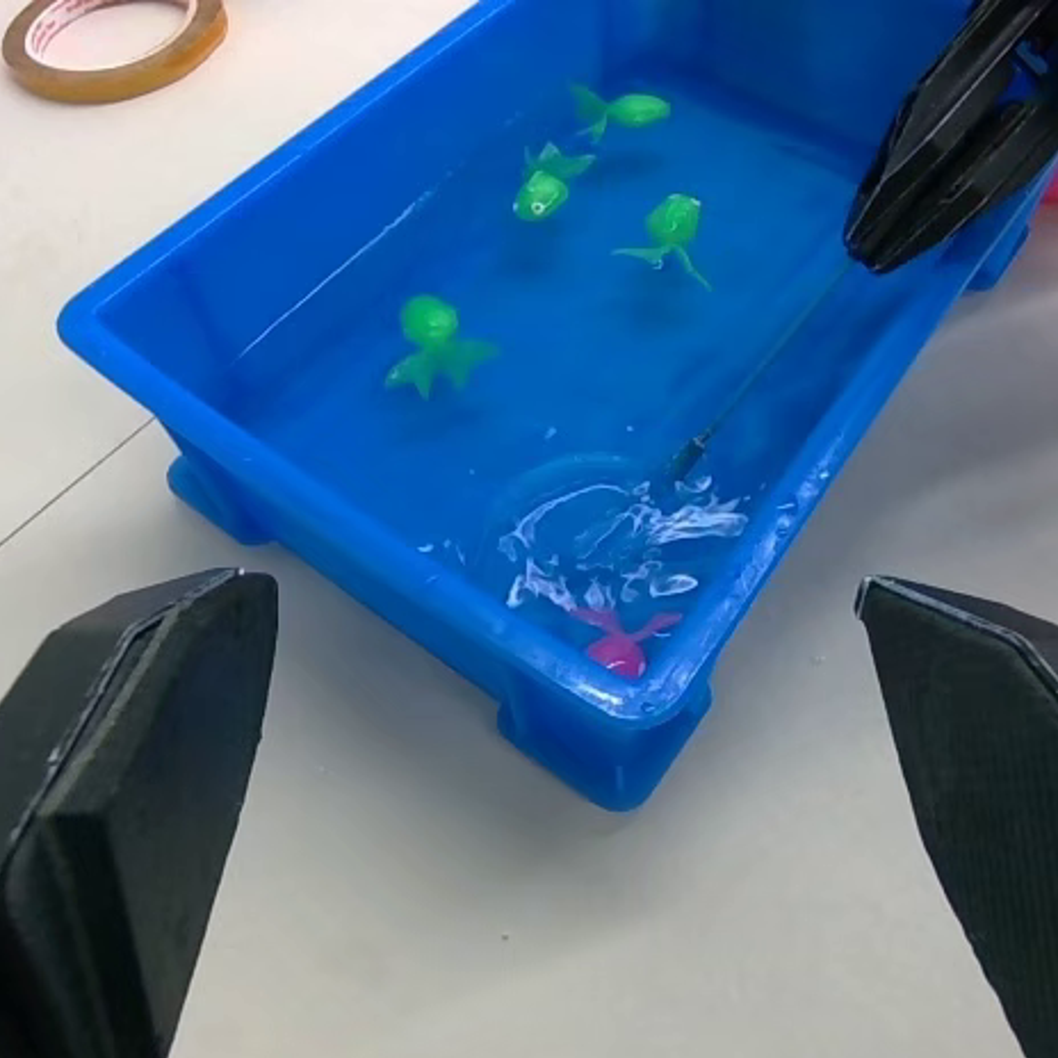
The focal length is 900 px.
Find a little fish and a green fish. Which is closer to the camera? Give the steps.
Little fish: at (635, 112), depth ≈ 33.4 cm
Green fish: at (671, 222), depth ≈ 29.9 cm
Depths: 29.9 < 33.4
Closer to the camera: green fish
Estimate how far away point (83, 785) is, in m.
0.058
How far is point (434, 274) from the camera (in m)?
0.300
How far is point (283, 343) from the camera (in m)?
0.282
